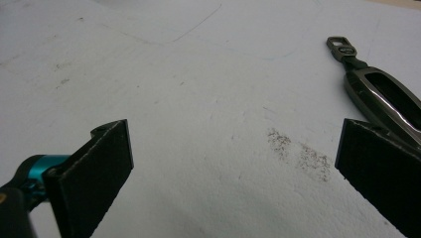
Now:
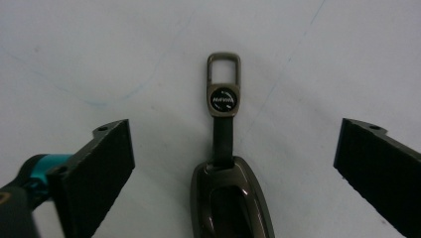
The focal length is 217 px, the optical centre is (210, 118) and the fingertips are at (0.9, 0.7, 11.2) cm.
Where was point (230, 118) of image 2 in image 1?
[353, 56]
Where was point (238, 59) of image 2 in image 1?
[345, 38]
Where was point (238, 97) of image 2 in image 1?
[354, 49]
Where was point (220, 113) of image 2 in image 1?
[347, 54]
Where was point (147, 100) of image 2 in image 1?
[297, 57]
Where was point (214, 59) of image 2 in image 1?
[331, 39]
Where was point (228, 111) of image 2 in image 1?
[351, 53]
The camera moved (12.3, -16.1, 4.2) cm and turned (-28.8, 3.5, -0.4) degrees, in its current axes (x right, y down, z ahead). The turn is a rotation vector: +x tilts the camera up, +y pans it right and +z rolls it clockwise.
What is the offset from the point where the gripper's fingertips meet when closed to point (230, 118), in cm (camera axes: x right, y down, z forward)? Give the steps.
Same point in image 1: (353, 56)
Lens distortion: small
Without the rotation = (353, 56) rotated by (28.8, -3.5, 0.4) degrees = (380, -88)
Disparity in y = -88 − 118 = -206 px
Pixels from centre = -88 − 118 = -206 px
Depth = (focal length × move down − pixels from centre × move ahead) ÷ disparity = (217 × (-16.1) − (-206) × 4.2) ÷ (-206) = (-3493.7 − (-865.2)) ÷ (-206) = -2628.5 ÷ (-206) = 12.8 cm
Right of the camera = (x − centre x) × depth ÷ focal length = (230 − 210) × 12.8 ÷ 217 = 1.2 cm
Down from the camera = (y − centre y) × depth ÷ focal length = (118 − 118) × 12.8 ÷ 217 = 0.0 cm
From the fingertips = (right, down, depth) − fingertips = (1.2, 0.0, 12.8) − (0.9, 0.7, 11.2) = (0.3, -0.7, 1.6) cm
Would closing now pinch that exact spot? no
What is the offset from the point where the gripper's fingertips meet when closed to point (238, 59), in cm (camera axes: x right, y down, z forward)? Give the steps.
Same point in image 1: (345, 38)
Lens distortion: small
Without the rotation = (345, 38) rotated by (28.8, -3.5, 0.4) degrees = (379, -121)
Disparity in y = -121 − 59 = -180 px
Pixels from centre = -121 − 118 = -239 px
Depth = (focal length × move down − pixels from centre × move ahead) ÷ disparity = (217 × (-16.1) − (-239) × 4.2) ÷ (-180) = (-3493.7 − (-1003.8)) ÷ (-180) = -2489.9 ÷ (-180) = 13.8 cm
Right of the camera = (x − centre x) × depth ÷ focal length = (238 − 210) × 13.8 ÷ 217 = 1.8 cm
Down from the camera = (y − centre y) × depth ÷ focal length = (59 − 118) × 13.8 ÷ 217 = -3.8 cm
From the fingertips = (right, down, depth) − fingertips = (1.8, -3.8, 13.8) − (0.9, 0.7, 11.2) = (0.9, -4.5, 2.6) cm
Would closing now pinch that exact spot? no
